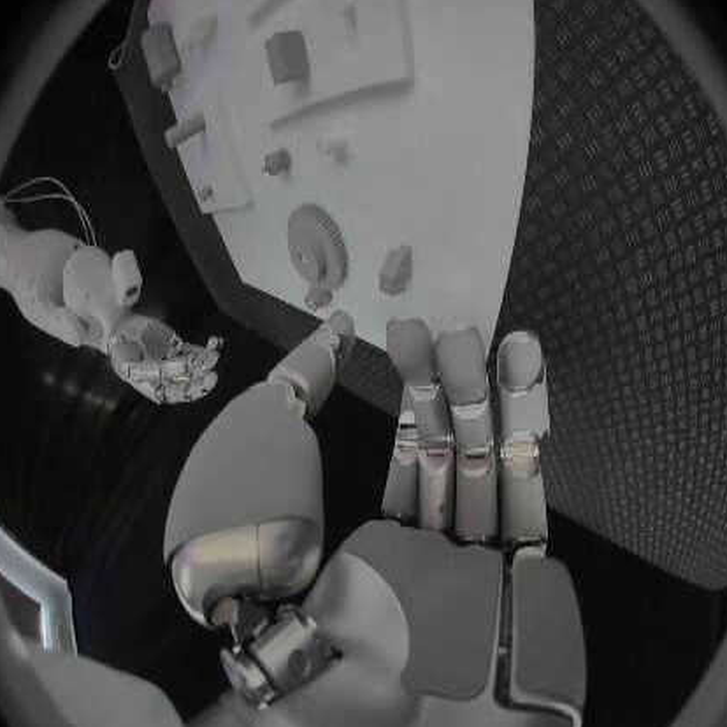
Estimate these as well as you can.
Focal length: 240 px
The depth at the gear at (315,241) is 0.170 m.
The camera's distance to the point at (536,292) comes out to 0.105 m.
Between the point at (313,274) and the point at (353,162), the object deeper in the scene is the point at (313,274).
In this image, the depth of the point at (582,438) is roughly 0.124 m.
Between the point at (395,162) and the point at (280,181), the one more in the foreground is the point at (395,162).
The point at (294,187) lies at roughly 0.167 m from the camera.
